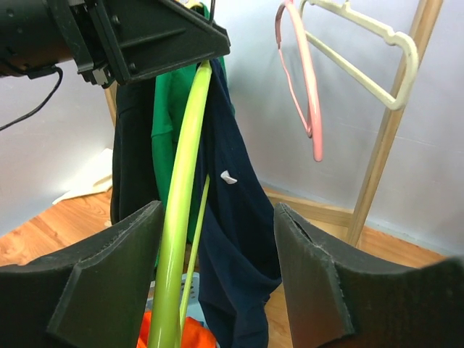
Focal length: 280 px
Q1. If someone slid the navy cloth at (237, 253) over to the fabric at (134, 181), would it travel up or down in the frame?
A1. up

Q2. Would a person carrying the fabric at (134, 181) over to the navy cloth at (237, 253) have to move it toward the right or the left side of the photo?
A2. right

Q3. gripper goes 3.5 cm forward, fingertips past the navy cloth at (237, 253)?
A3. no

